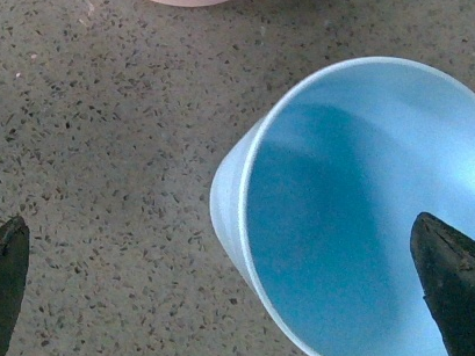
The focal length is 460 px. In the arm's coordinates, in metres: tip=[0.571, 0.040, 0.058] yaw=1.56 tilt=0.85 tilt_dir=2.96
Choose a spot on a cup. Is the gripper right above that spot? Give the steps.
Cup: pixel (380, 140)
Where the gripper would land: (156, 244)
Gap right in the image ≈ 0.065 m
Gap up in the image ≈ 0.033 m
Image right, in the arm's axes = (cos(yaw), sin(yaw)) = (cos(1.56), sin(1.56)) = (0.011, 1.000)
Image up, in the arm's axes = (-sin(yaw), cos(yaw)) = (-1.000, 0.011)
Move = gap right × image right + gap up × image up = 0.065 × (0.011, 1.000) + 0.033 × (-1.000, 0.011) = (-0.032, 0.065) m
Target = tip + move = (0.571, 0.040) + (-0.032, 0.065) = (0.539, 0.105) m
Distance to move = √((-0.032)² + 0.065²) = 0.072 m
Lined up (within 0.02 m)? 0.072 ≥ 0.02, so no
